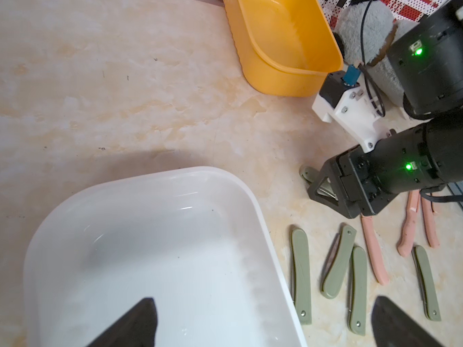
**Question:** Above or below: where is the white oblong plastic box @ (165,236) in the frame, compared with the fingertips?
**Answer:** above

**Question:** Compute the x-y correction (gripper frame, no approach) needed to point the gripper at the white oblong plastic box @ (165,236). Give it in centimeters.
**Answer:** 9.8cm left, 6.6cm down

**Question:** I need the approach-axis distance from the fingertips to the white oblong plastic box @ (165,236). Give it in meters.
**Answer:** 0.122m

